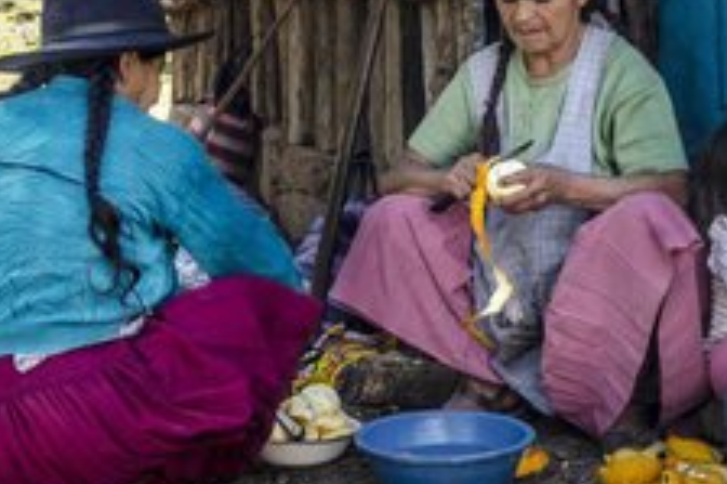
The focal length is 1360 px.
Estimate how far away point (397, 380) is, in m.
3.852
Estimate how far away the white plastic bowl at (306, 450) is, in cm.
347.5
